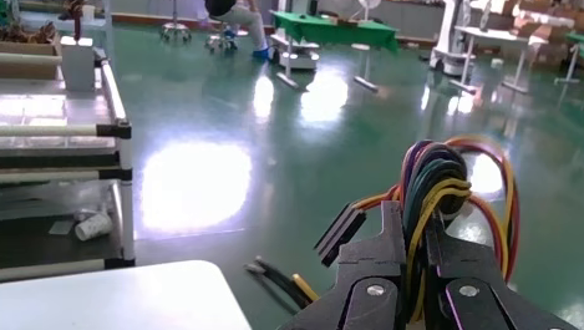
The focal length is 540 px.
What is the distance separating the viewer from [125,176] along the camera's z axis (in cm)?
148.4

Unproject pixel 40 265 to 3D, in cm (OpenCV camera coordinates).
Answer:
(-68.4, 28.3, 159.1)

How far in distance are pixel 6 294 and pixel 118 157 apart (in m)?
0.53

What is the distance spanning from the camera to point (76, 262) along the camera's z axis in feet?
5.31

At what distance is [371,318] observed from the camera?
0.341ft

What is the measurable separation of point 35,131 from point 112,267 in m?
0.43

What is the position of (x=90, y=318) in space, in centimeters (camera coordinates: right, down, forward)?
(-34.4, 26.7, 97.7)

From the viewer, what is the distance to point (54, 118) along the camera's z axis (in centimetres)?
153.0

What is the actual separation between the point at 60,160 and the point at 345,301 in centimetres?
144.0

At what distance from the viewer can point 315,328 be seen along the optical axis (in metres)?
0.10

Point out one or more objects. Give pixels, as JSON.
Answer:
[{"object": "wires", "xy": [437, 178]}]

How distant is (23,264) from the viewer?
1.61 metres

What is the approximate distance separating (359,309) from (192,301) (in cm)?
98.8

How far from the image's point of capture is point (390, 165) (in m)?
3.81

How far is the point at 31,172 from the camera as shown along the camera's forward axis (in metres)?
1.39
